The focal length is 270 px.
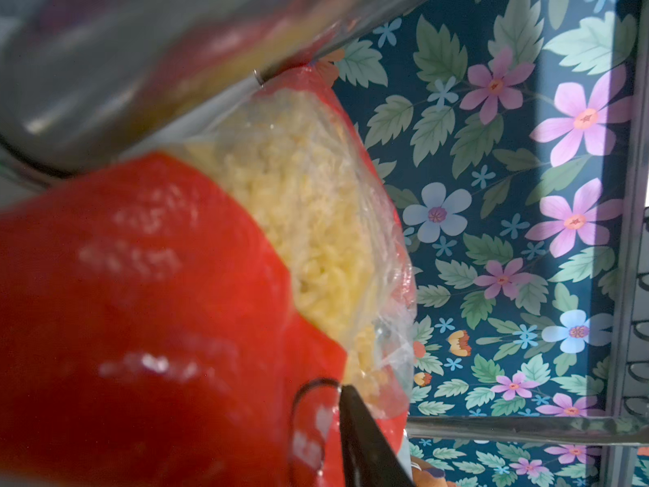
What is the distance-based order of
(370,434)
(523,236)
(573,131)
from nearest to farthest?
1. (370,434)
2. (573,131)
3. (523,236)

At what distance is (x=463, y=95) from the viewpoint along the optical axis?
0.343 m

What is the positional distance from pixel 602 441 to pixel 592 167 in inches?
11.65

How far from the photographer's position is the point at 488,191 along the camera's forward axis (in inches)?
15.43

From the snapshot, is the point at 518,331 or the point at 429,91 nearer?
the point at 429,91

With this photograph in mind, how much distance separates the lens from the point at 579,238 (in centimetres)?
40.5

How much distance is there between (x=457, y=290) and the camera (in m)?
0.472

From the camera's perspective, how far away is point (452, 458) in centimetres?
68.9

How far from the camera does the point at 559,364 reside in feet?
1.683

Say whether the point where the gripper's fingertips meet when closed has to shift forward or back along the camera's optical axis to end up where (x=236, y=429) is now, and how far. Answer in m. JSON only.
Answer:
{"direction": "back", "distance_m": 0.050}

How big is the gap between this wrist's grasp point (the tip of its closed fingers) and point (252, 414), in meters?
0.055

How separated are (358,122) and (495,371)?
49.6 cm

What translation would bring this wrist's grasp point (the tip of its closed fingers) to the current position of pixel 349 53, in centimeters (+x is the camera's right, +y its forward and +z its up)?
(3.9, 24.2, 26.6)

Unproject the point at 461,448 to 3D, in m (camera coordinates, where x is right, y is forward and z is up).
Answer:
(0.317, 0.666, -0.449)

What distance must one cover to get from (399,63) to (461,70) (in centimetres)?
7.0

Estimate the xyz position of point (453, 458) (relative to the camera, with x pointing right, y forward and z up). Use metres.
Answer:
(0.309, 0.689, -0.488)

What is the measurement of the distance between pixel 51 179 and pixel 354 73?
0.355m

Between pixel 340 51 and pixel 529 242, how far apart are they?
1.170ft

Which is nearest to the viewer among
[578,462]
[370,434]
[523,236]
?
[370,434]

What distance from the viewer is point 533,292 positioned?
1.496 ft

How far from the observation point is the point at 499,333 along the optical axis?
1.645 ft

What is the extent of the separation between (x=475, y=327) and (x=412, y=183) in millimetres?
277

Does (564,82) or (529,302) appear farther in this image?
(529,302)

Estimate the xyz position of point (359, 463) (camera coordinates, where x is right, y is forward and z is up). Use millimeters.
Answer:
(8, 68, -51)

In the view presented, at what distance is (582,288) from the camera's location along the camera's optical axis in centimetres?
44.0

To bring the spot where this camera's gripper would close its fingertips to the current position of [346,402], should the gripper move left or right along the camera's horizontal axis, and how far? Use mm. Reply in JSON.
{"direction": "right", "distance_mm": 17}

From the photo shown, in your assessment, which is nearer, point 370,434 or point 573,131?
point 370,434
